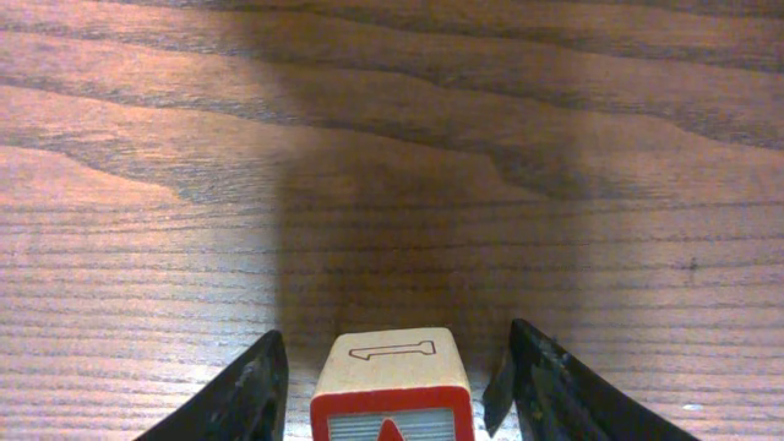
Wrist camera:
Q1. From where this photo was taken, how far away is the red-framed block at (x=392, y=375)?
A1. approximately 7.6 cm

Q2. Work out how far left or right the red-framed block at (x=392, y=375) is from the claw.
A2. right 0.1 cm

